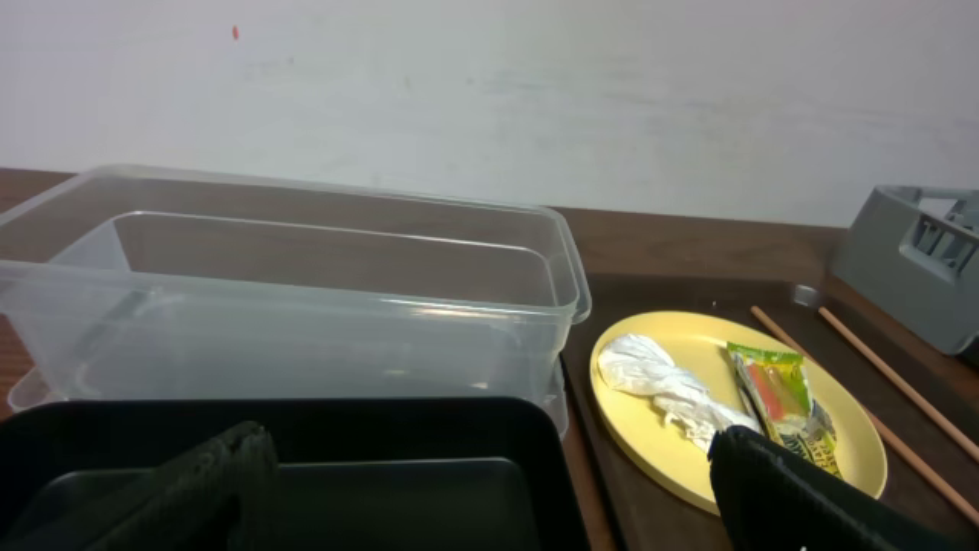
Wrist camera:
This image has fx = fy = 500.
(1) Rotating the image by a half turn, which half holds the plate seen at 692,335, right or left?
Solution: left
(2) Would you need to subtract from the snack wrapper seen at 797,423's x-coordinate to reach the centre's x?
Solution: yes
